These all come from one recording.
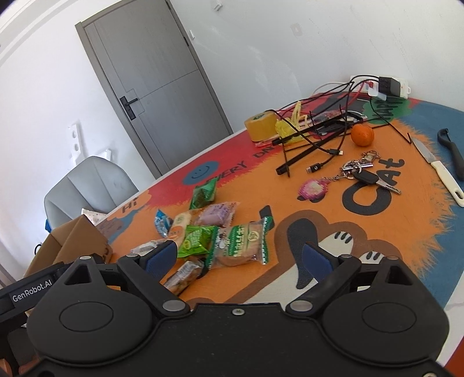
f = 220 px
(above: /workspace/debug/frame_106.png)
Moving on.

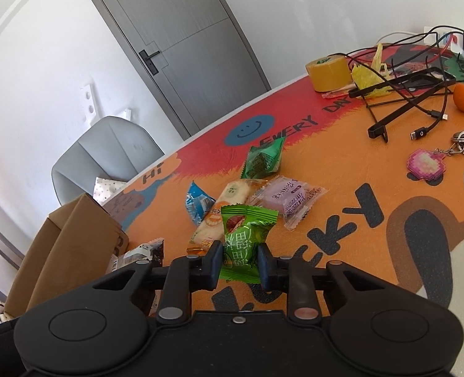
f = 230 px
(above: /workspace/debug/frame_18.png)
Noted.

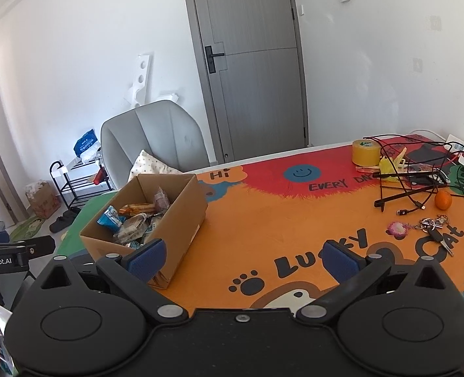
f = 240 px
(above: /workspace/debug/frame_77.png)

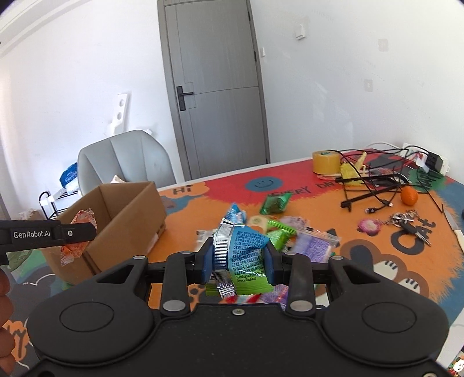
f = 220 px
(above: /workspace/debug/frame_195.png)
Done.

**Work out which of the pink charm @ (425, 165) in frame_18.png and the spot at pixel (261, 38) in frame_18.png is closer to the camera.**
the pink charm @ (425, 165) in frame_18.png

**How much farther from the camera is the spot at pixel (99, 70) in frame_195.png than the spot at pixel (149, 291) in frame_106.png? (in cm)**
136.6 cm

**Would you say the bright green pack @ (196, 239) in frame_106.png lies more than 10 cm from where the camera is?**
yes

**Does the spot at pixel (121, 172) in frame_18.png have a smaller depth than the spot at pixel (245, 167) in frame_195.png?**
yes

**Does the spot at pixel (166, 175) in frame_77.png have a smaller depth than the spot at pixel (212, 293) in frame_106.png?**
no

